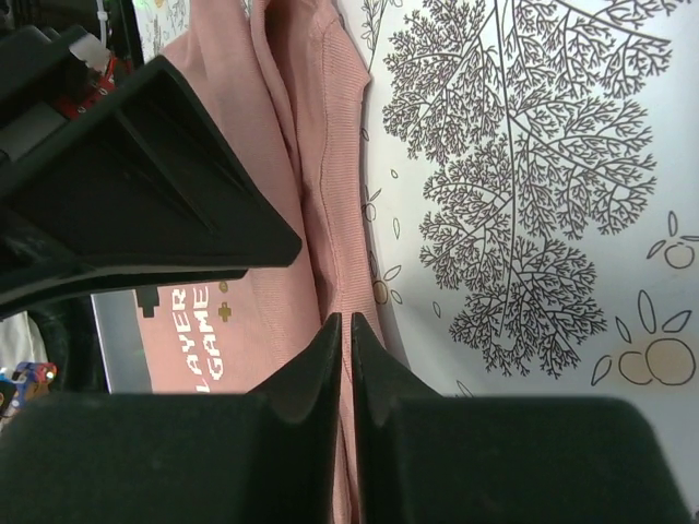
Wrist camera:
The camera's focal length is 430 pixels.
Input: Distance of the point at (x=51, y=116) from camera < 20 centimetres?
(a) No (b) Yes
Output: b
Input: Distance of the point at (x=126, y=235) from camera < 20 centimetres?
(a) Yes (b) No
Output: a
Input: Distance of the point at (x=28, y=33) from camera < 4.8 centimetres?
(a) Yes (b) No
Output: b
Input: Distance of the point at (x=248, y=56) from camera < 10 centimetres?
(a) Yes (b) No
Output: b
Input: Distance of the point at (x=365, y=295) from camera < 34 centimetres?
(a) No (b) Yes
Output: b
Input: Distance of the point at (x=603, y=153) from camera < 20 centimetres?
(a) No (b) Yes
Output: b
